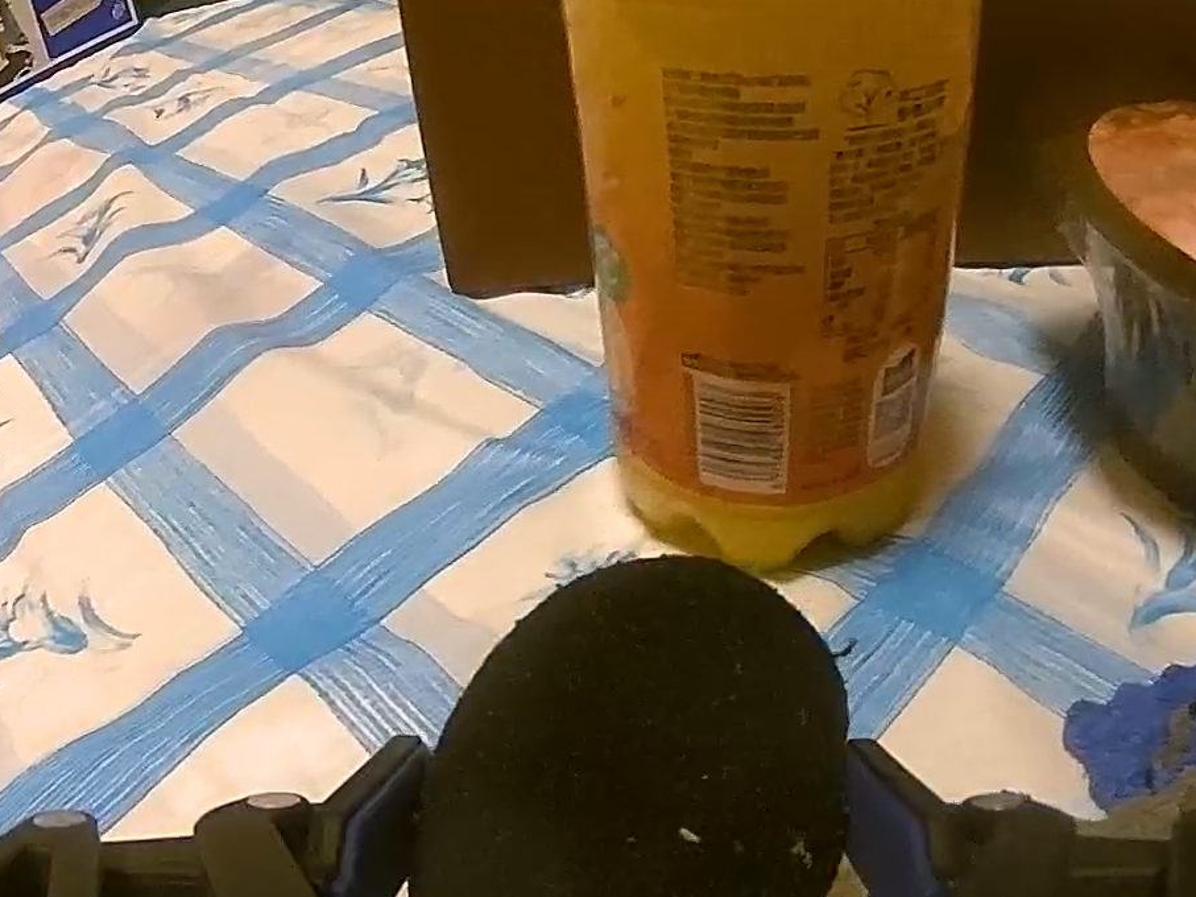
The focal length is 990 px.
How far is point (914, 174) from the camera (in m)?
0.18
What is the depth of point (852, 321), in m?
0.20
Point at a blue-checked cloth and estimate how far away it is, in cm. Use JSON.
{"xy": [120, 476], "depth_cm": 28.1}
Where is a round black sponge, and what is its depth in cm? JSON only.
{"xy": [633, 827], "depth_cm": 12.3}
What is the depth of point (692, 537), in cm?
25.0
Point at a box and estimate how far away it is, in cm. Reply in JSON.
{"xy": [1109, 0], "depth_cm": 25.4}
